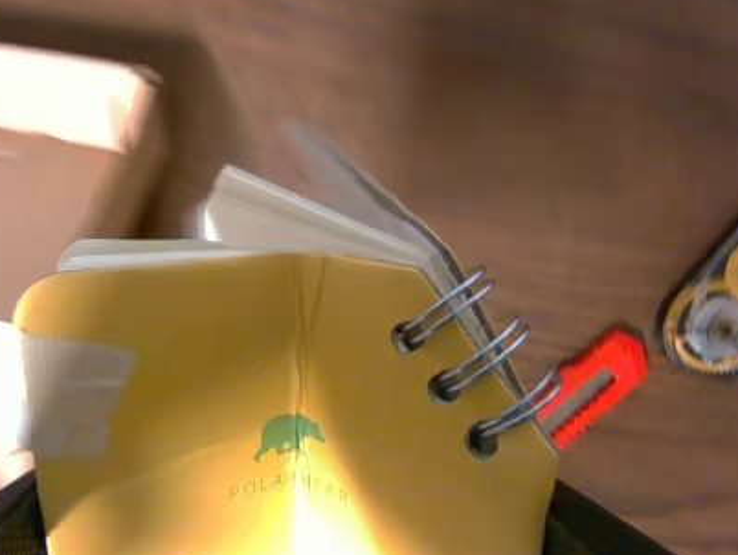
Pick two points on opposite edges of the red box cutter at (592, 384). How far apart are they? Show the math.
Physical span ≈ 2.8 cm
Opposite edges: (571, 359), (611, 407)
Apparent span = √((611 − 571)² + (407 − 359)²) = 62 px
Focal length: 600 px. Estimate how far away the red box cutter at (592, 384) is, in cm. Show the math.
Depth = focal length × physical span / apparent span = 600 × 2.8 / 62 = 27.1 cm
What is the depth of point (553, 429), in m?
0.269
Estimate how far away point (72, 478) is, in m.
0.080
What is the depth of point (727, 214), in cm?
25.5
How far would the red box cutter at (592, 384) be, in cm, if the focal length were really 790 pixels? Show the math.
Depth = focal length × physical span / apparent span = 790 × 2.8 / 62 = 35.7 cm
